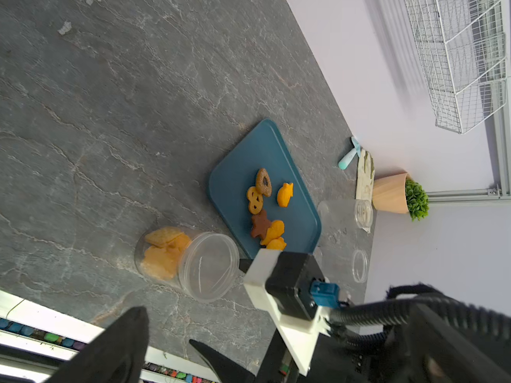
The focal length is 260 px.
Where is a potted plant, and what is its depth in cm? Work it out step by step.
Position in the image: (400, 195)
Endpoints: (397, 212), (407, 173)
Apparent span = sqrt((407 - 397)^2 + (212 - 173)^2) = 40 px
Real span ≈ 13.0 cm
Distance = focal length * real span / apparent span = 260 * 13.0 / 40 = 84.5 cm
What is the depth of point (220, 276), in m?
0.272
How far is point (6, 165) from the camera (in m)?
0.243
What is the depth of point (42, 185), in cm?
26.1
